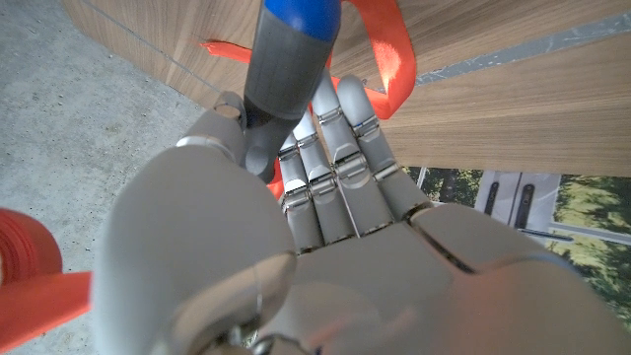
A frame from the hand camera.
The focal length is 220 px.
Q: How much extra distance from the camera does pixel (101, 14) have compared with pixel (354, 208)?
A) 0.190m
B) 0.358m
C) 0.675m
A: B
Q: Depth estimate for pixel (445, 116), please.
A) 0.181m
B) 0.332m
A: B
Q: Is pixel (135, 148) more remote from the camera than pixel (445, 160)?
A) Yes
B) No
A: A
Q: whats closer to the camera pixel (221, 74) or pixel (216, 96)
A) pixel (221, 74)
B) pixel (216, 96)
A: A
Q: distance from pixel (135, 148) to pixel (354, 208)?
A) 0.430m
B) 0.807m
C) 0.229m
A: B
